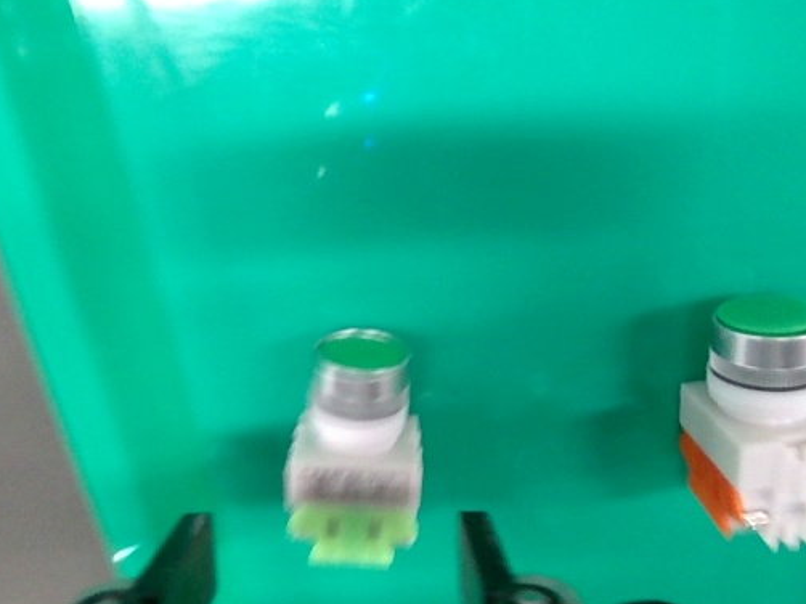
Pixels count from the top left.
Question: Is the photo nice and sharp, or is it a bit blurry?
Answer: It's rather blurry, especially around the switch between the gripper's fingers.

Question: From the tips of the fingers, how far is it to the green-capped button at (355, 448) in millimetres? Roughly is fine.
Answer: About 32mm

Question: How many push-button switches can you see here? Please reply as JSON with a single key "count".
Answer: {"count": 2}

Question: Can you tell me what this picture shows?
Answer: Two push-button switches with green caps, metal rims and white bodies are on a shiny green surface, with the dark tips of a gripper at the bottom edge.

